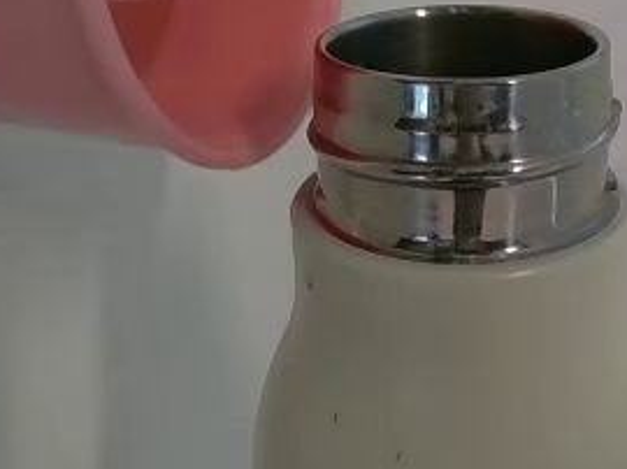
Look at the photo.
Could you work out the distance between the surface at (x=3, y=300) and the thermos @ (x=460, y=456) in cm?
That's roughly 12.4 cm.
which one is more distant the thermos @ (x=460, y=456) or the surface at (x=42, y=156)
The surface at (x=42, y=156) is deeper.
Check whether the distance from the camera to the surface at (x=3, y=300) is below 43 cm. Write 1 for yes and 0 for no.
1
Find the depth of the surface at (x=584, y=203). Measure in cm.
Maybe 11.7 cm.
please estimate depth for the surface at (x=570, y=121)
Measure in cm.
It's roughly 11.2 cm from the lens.
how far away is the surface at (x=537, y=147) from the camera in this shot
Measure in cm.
11.1 cm.
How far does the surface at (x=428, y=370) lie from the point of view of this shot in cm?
Around 11.8 cm.
